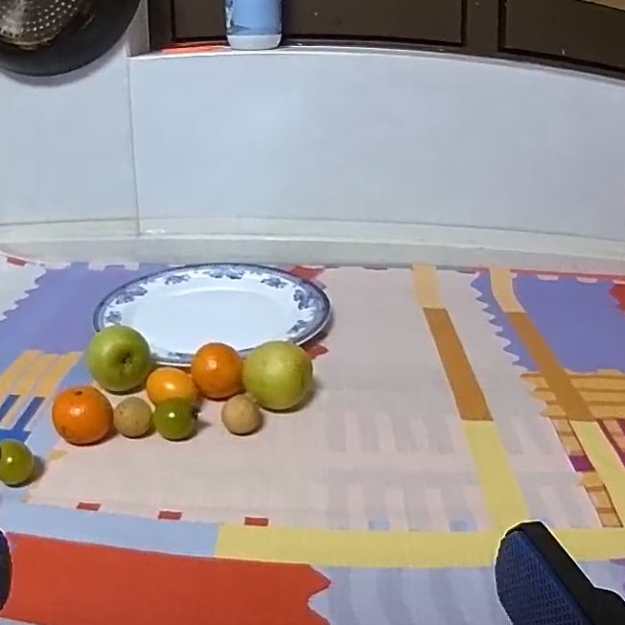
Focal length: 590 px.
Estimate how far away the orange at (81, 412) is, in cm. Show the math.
Real size ~ 3.9 cm
Opposite edges: (81, 386), (81, 445)
Size in pixels = 445 - 386 = 59 px
Depth = focal length * real size / size in pixels = 590 * 3.9 / 59 = 39.0 cm
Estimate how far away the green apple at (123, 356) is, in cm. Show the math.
Real size ~ 4.8 cm
Opposite edges: (90, 373), (147, 345)
Size in pixels = sqrt((147 - 90)**2 + (373 - 345)**2) = 64 px
Depth = focal length * real size / size in pixels = 590 * 4.8 / 64 = 44.2 cm
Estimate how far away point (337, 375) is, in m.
0.47
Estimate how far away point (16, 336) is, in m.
0.53
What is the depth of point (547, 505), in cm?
32.0
